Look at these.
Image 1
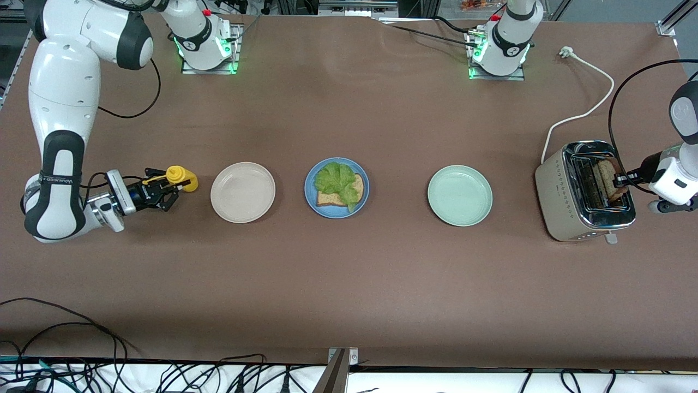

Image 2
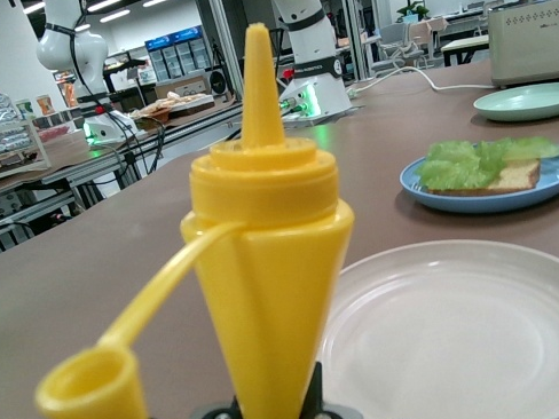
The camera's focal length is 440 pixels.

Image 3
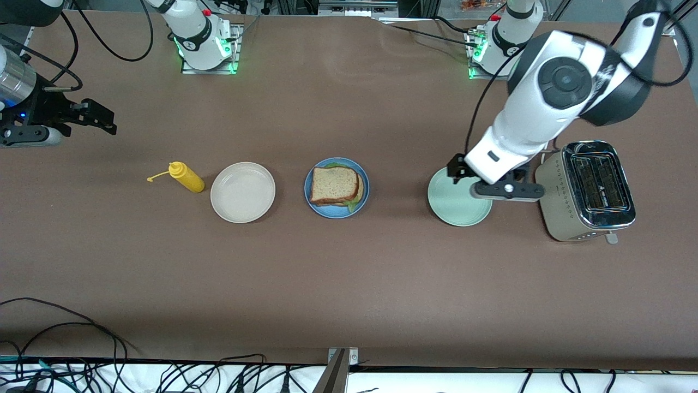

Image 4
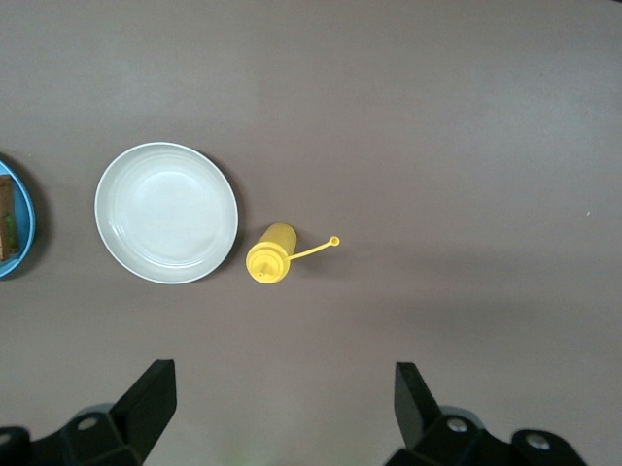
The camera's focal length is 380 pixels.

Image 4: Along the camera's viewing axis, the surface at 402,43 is 49 cm out.
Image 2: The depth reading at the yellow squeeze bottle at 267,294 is 10 cm.
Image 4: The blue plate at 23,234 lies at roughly 54 cm from the camera.
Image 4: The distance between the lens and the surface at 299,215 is 54 cm.
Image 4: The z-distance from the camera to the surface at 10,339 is 58 cm.
